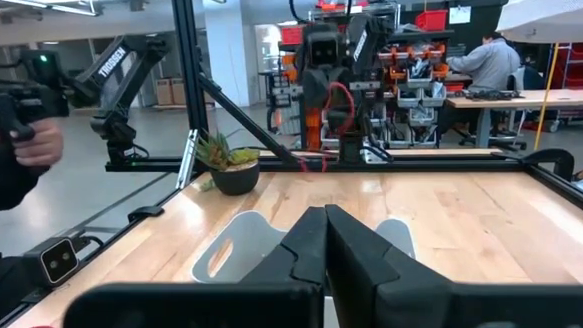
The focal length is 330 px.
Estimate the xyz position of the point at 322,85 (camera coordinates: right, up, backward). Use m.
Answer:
(0.050, 0.126, -0.520)

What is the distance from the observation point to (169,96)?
4.605 meters

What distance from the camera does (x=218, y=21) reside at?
4.720 meters

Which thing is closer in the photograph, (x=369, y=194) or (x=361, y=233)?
(x=361, y=233)

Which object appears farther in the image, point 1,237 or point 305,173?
point 1,237

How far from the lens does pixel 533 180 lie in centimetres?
63.2

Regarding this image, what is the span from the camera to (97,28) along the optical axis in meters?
4.731

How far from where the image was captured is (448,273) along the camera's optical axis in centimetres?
38.4

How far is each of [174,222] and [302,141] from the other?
2188 mm

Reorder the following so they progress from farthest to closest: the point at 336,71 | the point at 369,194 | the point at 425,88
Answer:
the point at 425,88 → the point at 369,194 → the point at 336,71

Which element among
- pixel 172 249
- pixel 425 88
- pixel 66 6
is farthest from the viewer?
pixel 66 6

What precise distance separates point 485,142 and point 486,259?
2278 mm

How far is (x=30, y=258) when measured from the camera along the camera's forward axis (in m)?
0.375

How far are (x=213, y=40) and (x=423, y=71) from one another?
11.759 feet

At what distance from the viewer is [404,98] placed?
2129 millimetres

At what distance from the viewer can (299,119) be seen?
267.1 cm

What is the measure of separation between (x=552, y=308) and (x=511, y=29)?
22.6 cm

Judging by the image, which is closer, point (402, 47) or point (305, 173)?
point (305, 173)

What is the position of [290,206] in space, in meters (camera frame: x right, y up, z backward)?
(-0.002, -0.076, -0.585)

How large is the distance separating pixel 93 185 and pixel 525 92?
3788 millimetres

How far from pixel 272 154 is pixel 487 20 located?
12.515 feet

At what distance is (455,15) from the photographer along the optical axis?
3579mm

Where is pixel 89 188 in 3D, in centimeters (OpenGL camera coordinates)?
(-191.5, -23.2, -305.0)
